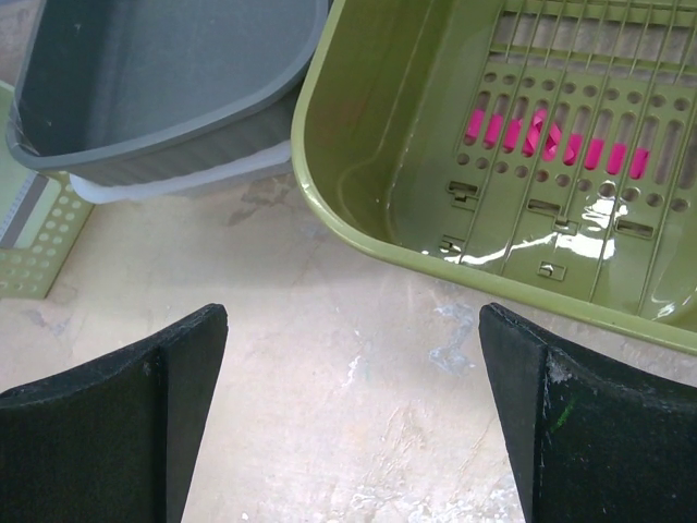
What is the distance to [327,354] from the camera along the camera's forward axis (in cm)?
37.8

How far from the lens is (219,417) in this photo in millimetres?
397

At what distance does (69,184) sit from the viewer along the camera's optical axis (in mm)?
444

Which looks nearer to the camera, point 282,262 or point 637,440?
point 637,440

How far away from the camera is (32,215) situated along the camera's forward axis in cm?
42.2

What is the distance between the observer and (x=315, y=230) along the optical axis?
1.321 feet

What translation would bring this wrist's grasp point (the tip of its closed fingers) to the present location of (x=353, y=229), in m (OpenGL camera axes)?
(0.000, 0.035, -0.063)

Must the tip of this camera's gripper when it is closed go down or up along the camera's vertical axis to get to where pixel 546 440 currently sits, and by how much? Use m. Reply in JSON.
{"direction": "down", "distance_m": 0.025}

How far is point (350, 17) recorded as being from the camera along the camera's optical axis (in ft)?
0.812

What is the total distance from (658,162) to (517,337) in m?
0.288

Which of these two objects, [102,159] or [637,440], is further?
[102,159]

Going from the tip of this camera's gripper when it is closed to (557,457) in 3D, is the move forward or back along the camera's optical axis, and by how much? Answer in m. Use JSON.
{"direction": "back", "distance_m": 0.056}

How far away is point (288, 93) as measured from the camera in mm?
253

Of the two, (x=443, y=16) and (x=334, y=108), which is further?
(x=443, y=16)

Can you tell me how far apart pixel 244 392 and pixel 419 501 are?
0.178 meters

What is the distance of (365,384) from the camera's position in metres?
0.364

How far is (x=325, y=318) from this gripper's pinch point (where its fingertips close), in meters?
0.238

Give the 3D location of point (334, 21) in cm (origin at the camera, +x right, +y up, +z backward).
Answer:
(-1.2, 13.9, -24.0)

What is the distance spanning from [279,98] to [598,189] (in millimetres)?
244

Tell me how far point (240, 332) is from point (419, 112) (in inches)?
10.23

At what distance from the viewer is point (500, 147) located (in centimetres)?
35.0

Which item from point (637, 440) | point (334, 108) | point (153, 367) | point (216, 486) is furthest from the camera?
point (216, 486)

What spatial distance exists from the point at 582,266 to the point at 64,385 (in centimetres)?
33.3

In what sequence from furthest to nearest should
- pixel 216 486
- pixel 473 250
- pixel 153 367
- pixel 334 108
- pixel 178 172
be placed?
pixel 216 486 → pixel 473 250 → pixel 178 172 → pixel 334 108 → pixel 153 367

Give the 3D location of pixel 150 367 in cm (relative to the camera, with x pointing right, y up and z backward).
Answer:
(-4.6, -2.3, -9.5)

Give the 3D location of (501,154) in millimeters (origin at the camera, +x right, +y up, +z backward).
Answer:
(119, 92, -348)
